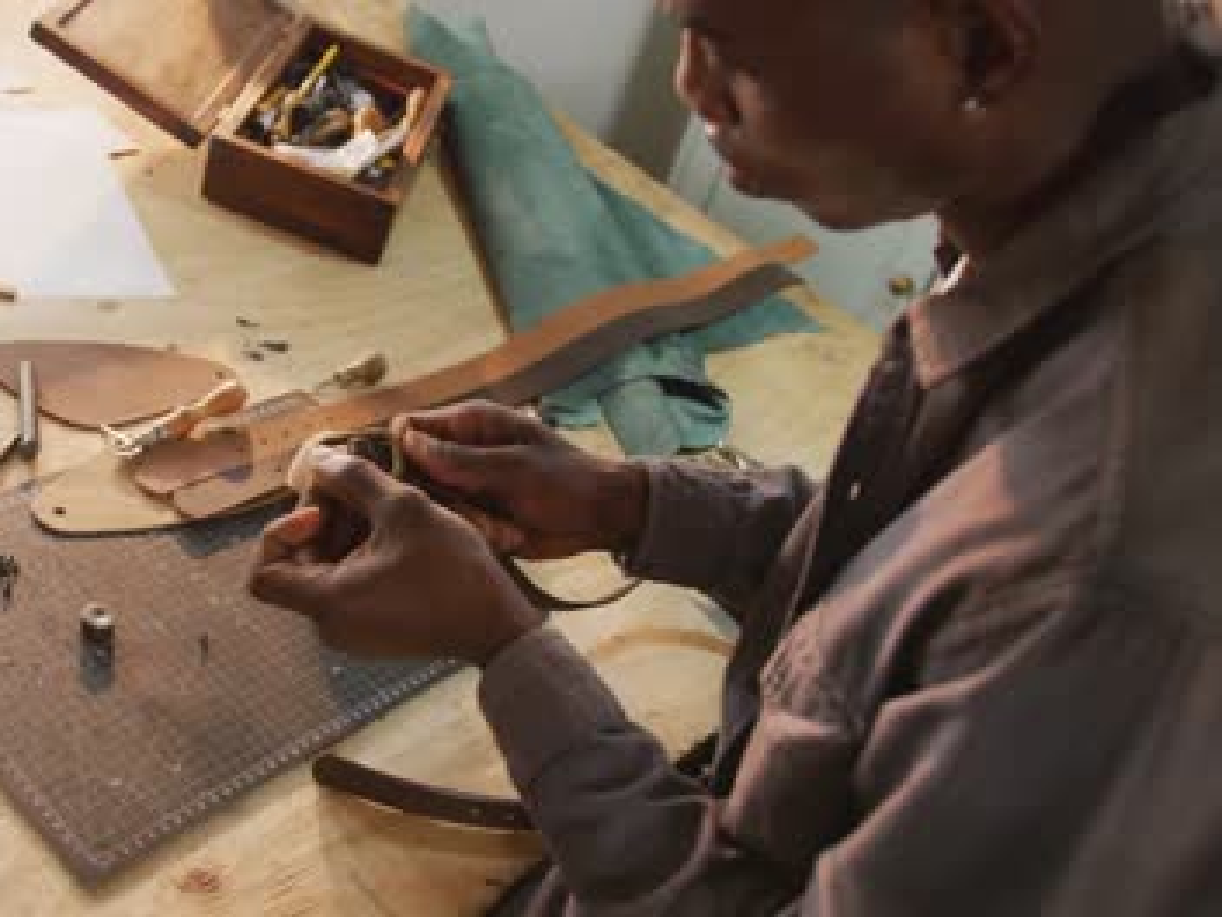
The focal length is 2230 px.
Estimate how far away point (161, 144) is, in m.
1.55
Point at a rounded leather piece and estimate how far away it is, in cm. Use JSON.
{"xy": [102, 380], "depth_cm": 131.3}
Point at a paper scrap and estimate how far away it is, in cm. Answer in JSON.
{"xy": [29, 203], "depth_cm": 144.7}
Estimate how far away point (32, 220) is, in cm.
143.4
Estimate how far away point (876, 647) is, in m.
0.95
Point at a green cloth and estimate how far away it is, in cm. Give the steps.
Pixel: (581, 251)
Endpoints: (411, 8), (713, 442)
Apparent size = √((713 - 411)² + (442 - 8)²) = 529 px
True size ≈ 37.5 cm
Depth = focal length · true size / apparent size = 2230 · 37.5 / 529 = 158.1 cm
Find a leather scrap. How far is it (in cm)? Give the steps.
Pixel: (470, 380)
Endpoints: (46, 526), (810, 248)
Apparent size = √((810 - 46)² + (526 - 248)²) = 813 px
True size ≈ 52.5 cm
Depth = focal length · true size / apparent size = 2230 · 52.5 / 813 = 144.0 cm
